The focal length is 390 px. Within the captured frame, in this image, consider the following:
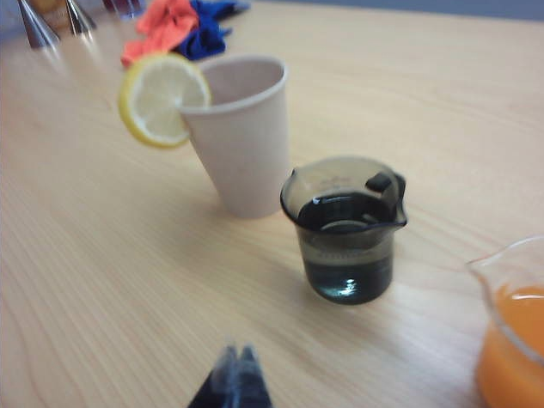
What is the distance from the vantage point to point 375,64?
43.6cm

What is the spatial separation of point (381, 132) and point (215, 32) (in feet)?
1.11

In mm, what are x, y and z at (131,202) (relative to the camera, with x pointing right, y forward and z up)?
(-115, 323, 1)

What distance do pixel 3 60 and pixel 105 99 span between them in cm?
39.6

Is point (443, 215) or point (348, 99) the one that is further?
point (348, 99)

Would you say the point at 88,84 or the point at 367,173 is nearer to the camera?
the point at 367,173

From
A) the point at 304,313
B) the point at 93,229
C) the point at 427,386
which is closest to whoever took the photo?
the point at 427,386

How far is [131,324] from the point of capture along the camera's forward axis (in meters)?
0.23

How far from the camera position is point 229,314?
0.733ft

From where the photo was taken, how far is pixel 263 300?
0.23 metres

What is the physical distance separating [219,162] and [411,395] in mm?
162

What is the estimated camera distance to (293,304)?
221 millimetres

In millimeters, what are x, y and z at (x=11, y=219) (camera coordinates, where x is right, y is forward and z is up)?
(-221, 336, -13)

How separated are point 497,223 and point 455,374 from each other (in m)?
0.10

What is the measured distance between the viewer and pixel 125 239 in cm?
29.0

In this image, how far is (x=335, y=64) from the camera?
0.46 metres

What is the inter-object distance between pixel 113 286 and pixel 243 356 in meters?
0.11

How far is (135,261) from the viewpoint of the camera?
270 millimetres

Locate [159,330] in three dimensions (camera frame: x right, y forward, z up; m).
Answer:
(-0.064, 0.224, -0.072)

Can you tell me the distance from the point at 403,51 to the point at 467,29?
8.6 cm

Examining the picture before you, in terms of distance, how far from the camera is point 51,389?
20.8 centimetres

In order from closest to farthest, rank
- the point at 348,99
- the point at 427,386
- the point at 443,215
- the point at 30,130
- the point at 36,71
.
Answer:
the point at 427,386 → the point at 443,215 → the point at 348,99 → the point at 30,130 → the point at 36,71
